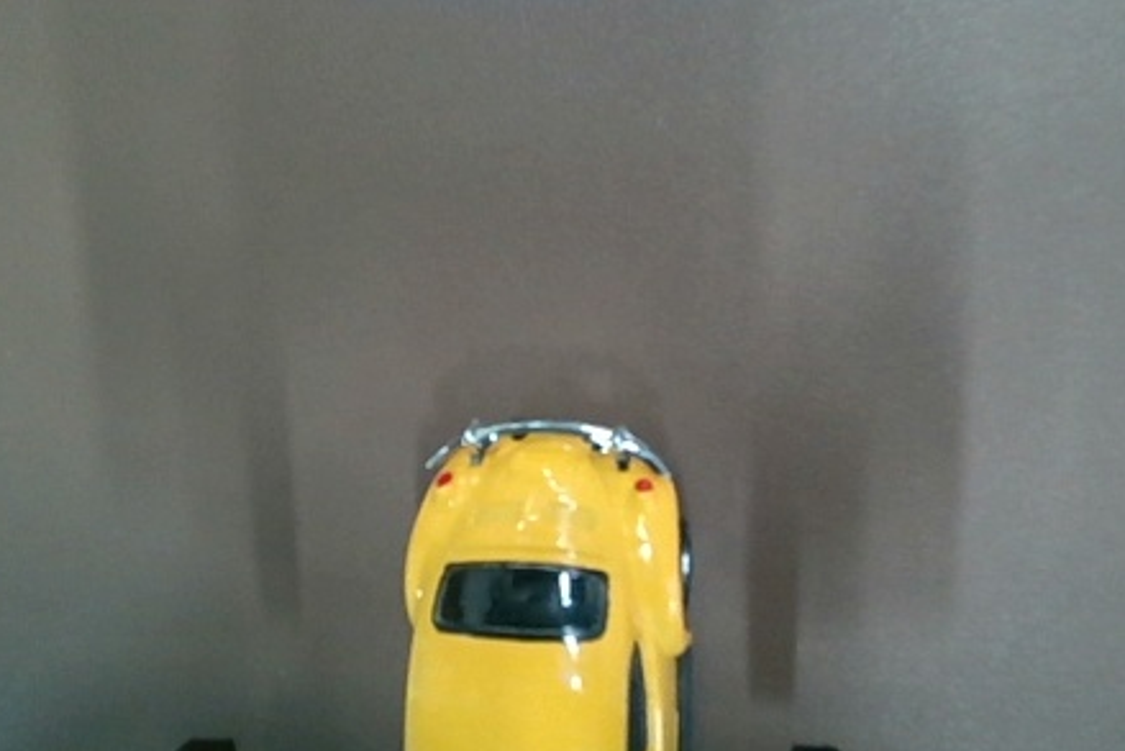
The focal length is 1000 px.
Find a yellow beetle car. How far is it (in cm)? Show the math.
Location: (549, 554)
Edges: (406, 721), (677, 721)
Size in the image = 677 − 406 = 271 px
Real size ≈ 4.2 cm
Distance = focal length × real size ÷ size in the image = 1000 × 4.2 ÷ 271 = 15.5 cm
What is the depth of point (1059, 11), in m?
0.148
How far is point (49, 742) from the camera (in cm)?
20.3
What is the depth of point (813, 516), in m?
0.167
